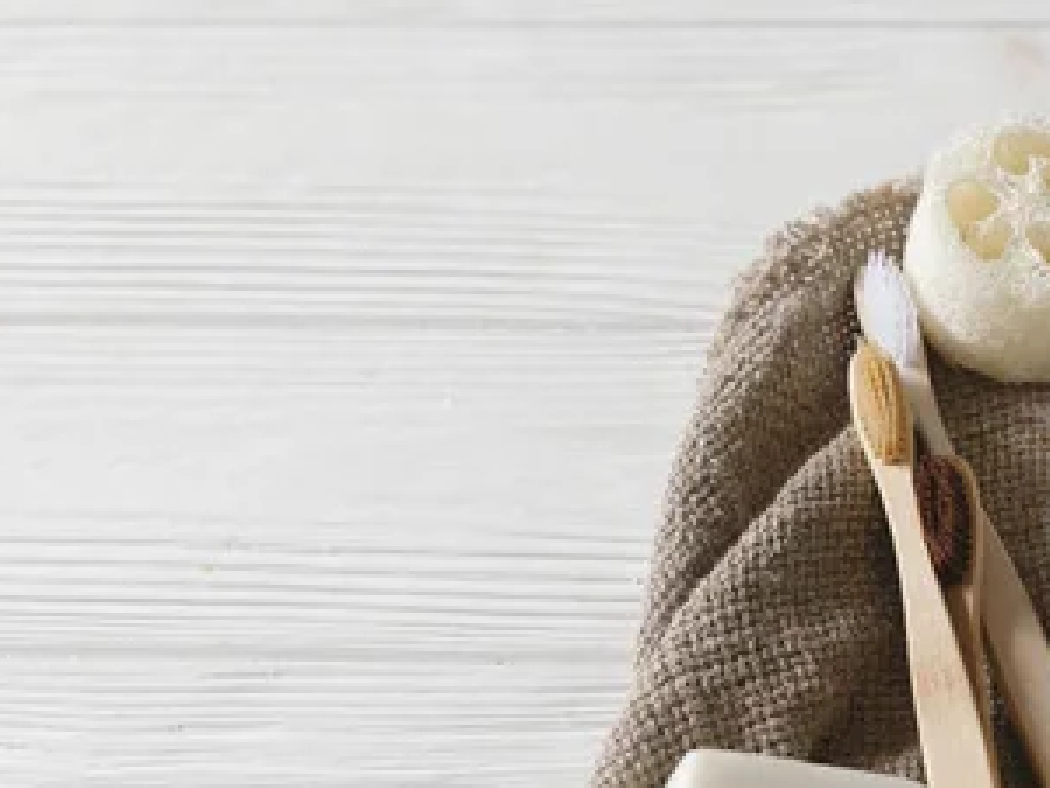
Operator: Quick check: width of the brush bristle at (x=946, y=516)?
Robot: 12mm
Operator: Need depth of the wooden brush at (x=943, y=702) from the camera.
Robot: 886mm
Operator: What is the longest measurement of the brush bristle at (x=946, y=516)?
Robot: 31mm
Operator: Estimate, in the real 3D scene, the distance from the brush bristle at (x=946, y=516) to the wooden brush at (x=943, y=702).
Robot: 51mm
